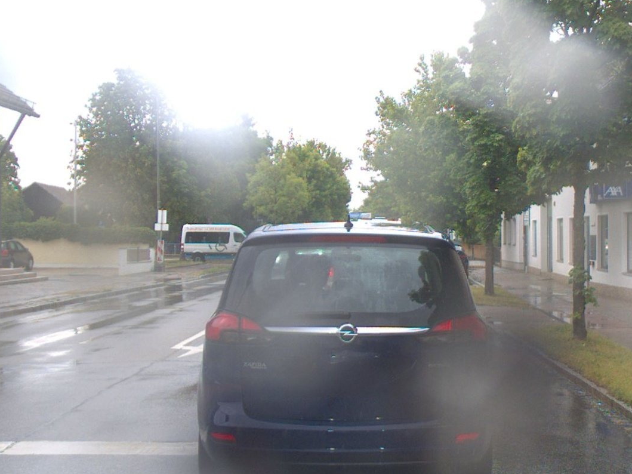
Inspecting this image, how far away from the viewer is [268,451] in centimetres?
522

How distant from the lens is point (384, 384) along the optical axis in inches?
208

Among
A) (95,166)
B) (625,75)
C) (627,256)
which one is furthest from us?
(95,166)

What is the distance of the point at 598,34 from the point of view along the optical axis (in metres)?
12.5

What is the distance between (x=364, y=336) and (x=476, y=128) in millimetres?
20692

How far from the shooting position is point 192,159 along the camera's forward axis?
56.9 metres

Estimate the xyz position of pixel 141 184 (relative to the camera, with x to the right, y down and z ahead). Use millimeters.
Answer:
(-9895, -2856, 55848)

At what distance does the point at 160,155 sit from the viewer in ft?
180

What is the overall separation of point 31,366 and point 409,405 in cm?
818

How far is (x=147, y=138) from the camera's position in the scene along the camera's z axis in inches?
2146

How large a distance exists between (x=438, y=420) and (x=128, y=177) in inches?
1961

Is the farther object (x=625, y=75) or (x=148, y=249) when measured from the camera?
(x=148, y=249)

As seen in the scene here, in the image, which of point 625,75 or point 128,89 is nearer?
point 625,75

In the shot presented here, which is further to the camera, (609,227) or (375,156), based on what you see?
(375,156)

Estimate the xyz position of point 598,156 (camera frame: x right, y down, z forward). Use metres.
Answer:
(4.00, -1.09, 13.42)

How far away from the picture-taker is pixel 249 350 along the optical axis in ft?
17.5

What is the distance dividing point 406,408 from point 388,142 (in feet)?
170

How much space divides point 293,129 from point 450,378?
247 ft

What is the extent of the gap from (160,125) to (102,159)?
364cm

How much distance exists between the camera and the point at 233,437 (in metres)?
5.33

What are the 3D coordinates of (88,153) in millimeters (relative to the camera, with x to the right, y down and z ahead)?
(-12378, -4347, 53964)

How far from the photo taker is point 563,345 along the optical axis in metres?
13.2

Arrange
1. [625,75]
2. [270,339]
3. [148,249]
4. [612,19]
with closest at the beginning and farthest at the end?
[270,339] < [612,19] < [625,75] < [148,249]
